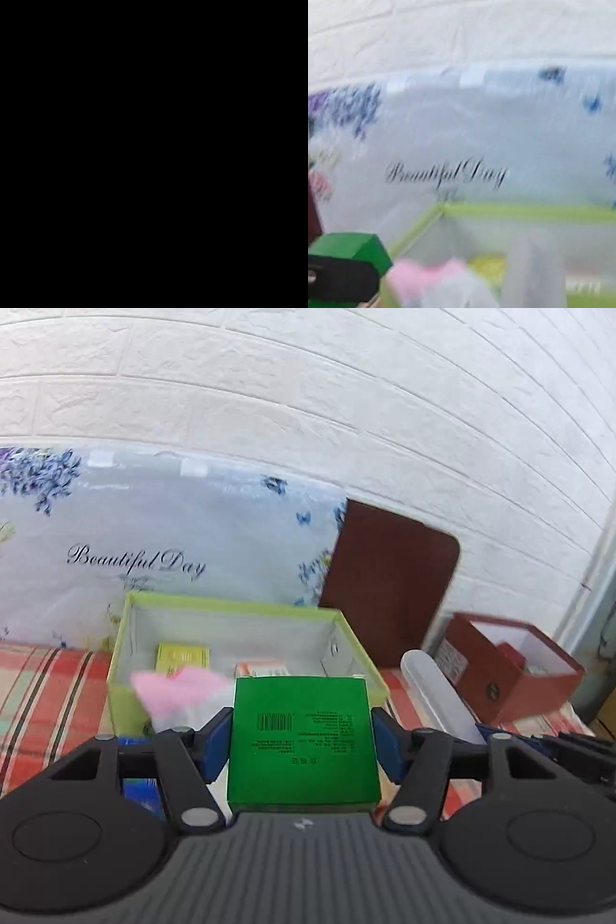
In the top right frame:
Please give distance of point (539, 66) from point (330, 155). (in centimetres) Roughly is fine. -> 32 cm
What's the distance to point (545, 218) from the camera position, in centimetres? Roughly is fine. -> 46 cm
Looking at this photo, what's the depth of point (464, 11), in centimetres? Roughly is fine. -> 48 cm
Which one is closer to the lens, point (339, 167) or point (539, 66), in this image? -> point (539, 66)
